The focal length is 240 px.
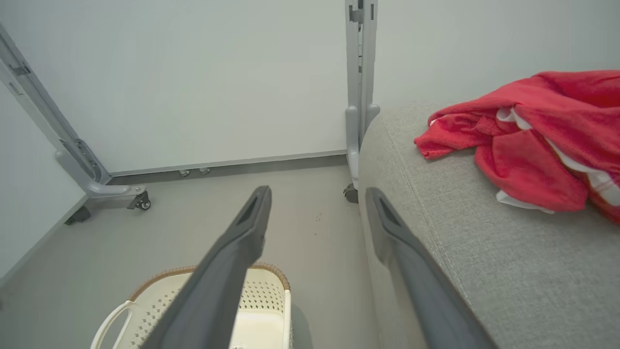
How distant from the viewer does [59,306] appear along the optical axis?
1.963ft

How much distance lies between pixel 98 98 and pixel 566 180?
1111 millimetres

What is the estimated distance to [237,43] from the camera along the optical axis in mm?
649

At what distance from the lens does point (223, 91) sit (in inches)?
28.77

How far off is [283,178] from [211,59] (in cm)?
45.1

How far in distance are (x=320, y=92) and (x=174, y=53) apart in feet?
1.438

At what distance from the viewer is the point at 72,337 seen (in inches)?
21.02

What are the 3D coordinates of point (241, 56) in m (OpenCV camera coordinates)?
(-0.201, -0.391, 0.669)

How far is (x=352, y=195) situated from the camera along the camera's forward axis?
2.458 feet

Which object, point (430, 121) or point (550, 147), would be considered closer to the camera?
point (550, 147)

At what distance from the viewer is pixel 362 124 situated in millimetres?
785

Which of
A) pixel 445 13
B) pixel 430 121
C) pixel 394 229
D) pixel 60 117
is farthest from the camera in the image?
pixel 60 117

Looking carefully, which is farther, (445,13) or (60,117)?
(60,117)

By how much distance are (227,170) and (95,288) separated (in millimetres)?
575

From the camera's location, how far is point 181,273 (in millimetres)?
458

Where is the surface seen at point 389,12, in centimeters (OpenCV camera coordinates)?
(20.2, -46.6, 59.4)

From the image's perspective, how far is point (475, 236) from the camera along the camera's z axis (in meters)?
0.222

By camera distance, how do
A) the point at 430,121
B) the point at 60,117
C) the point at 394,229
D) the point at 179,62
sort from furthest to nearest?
1. the point at 60,117
2. the point at 179,62
3. the point at 430,121
4. the point at 394,229

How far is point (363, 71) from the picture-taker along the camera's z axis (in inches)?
27.11

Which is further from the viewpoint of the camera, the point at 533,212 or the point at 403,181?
the point at 403,181

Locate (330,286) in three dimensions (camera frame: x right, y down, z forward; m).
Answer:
(0.047, 0.230, 0.574)

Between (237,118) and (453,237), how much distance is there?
0.740 metres

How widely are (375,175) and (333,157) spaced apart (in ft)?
1.965
